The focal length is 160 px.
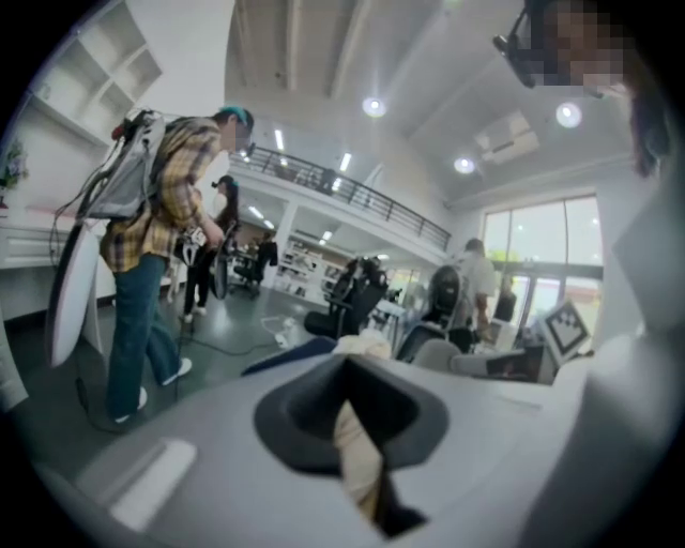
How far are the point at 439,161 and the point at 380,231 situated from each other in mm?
3360

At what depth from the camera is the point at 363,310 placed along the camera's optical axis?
142.8 centimetres

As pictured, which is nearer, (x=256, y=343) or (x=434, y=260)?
(x=256, y=343)

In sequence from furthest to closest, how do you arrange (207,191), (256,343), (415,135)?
(415,135), (207,191), (256,343)

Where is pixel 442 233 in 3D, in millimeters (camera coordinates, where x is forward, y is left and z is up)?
(5056, -3490, 1418)

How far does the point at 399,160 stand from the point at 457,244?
344.1 cm

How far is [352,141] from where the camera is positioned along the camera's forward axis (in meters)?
4.475

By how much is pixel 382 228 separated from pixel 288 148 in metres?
5.076

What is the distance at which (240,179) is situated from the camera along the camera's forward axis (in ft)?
11.173

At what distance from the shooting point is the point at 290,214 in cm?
369.0

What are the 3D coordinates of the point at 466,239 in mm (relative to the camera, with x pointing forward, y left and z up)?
(4462, -4016, 1143)

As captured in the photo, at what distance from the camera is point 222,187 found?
1212 millimetres

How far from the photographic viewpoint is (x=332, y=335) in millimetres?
1287

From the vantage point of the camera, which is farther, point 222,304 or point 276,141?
point 276,141

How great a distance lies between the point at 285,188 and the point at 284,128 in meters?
3.151

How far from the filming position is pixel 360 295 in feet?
5.254

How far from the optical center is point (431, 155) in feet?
13.738
